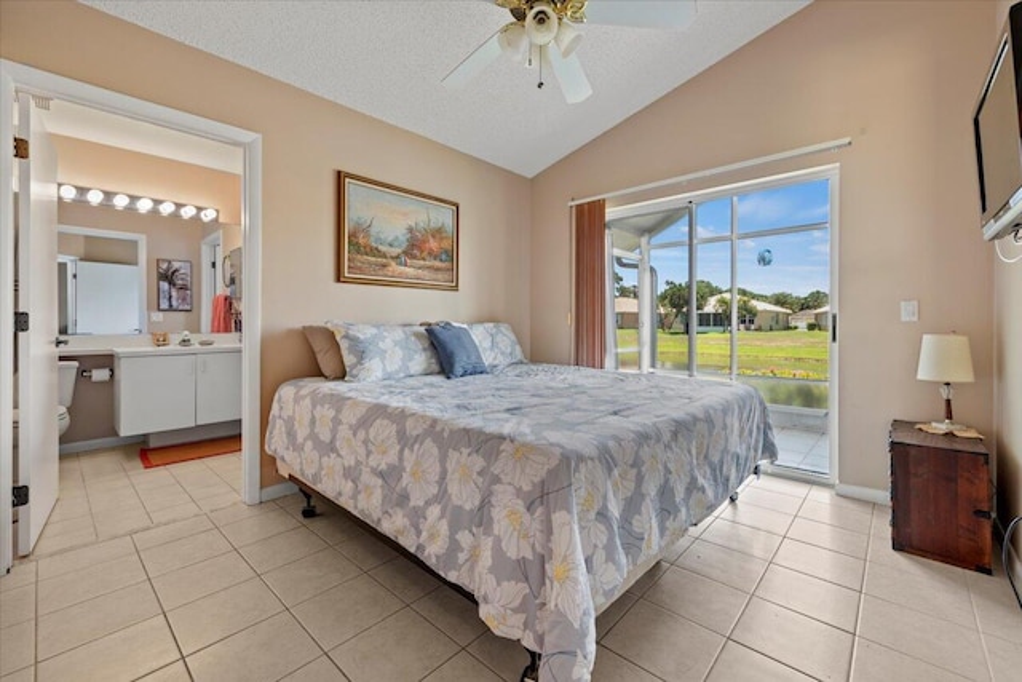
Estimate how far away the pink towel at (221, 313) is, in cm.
422.3
